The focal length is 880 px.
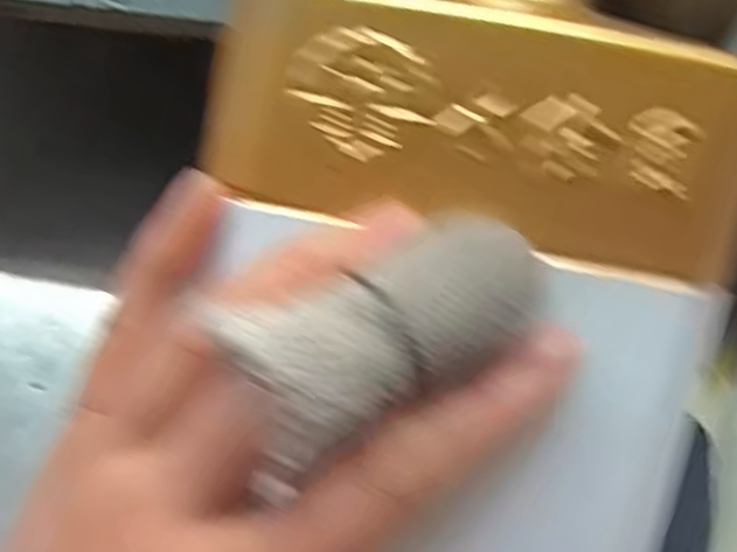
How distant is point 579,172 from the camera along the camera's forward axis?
0.574 feet

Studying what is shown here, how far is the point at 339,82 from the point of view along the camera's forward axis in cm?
17.4

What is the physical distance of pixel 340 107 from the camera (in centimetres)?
17.4

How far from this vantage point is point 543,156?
0.574ft

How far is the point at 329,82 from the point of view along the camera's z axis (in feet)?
0.570

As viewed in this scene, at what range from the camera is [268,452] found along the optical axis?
150 mm

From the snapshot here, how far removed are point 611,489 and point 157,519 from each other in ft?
0.309

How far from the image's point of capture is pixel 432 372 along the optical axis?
6.25 inches

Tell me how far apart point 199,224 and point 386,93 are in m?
0.047

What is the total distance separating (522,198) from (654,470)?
6.7cm

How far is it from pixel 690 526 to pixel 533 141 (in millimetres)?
136

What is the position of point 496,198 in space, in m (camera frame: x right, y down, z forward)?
(0.026, -0.015, 0.178)

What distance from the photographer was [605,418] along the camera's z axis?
7.28 inches

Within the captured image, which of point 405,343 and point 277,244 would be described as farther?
point 277,244

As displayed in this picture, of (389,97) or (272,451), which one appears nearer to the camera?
(272,451)

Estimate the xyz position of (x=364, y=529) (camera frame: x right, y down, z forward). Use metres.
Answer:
(-0.001, 0.047, 0.164)

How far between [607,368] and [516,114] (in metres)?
0.054

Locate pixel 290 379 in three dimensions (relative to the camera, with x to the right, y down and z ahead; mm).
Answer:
(-13, 17, 145)

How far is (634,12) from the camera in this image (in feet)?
0.710
